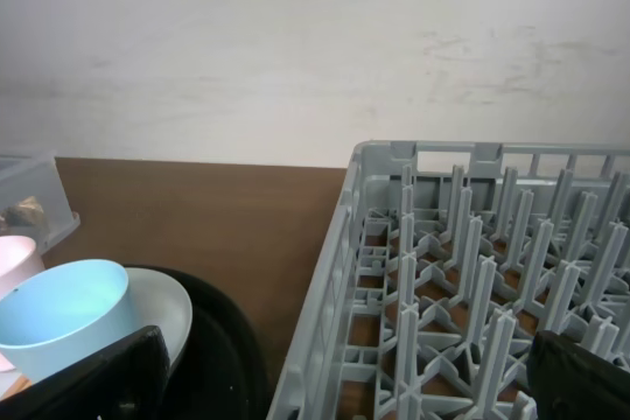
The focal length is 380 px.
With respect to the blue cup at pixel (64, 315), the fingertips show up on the right side of the frame.
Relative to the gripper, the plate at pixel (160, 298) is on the left.
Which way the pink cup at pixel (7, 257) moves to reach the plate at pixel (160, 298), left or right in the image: right.
